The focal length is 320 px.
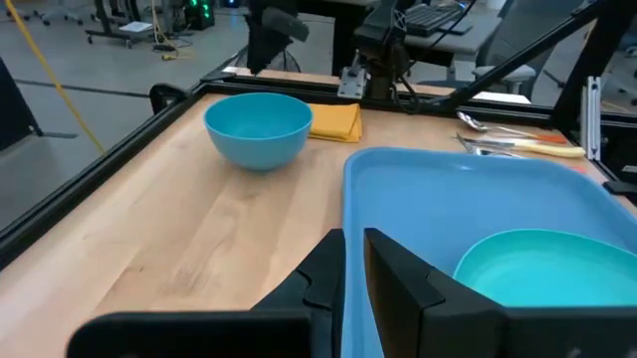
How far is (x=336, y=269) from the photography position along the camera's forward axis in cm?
7.5

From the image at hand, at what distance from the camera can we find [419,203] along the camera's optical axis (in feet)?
1.401

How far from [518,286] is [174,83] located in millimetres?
3261

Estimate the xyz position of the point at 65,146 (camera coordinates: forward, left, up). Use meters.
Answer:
(2.057, 1.652, 0.233)

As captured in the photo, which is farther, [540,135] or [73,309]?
[540,135]

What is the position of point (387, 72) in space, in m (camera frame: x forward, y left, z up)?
(0.635, -0.131, 0.219)

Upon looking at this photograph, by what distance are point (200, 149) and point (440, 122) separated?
1.461 ft

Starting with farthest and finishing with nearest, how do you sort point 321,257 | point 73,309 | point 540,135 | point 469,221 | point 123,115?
point 123,115, point 540,135, point 469,221, point 73,309, point 321,257

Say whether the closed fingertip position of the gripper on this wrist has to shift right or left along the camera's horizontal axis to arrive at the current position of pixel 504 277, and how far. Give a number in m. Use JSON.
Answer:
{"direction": "right", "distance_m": 0.175}

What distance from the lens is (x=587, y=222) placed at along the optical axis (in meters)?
0.416

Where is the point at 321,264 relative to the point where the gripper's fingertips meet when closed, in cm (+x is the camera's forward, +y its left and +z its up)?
(-3.1, 1.0, -0.1)

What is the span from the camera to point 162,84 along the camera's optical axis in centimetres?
61.2

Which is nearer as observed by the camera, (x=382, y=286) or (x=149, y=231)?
(x=382, y=286)

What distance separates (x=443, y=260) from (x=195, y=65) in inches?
144.29

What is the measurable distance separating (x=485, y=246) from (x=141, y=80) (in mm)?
3418

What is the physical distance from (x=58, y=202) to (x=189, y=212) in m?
0.142

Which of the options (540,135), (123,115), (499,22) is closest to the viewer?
(540,135)

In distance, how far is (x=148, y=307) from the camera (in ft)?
0.942

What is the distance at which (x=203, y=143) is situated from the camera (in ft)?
1.687

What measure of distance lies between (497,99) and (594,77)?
169mm

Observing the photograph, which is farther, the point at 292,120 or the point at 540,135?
the point at 540,135

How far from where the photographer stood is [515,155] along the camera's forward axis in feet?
1.758

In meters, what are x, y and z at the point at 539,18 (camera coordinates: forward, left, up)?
(1.486, -1.021, 0.767)

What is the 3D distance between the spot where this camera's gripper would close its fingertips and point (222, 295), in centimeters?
23.5

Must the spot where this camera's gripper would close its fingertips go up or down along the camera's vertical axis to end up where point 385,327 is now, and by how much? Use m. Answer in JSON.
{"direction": "down", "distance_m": 0.018}

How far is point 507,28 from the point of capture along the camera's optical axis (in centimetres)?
161.2

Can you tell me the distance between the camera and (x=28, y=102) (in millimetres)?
2503
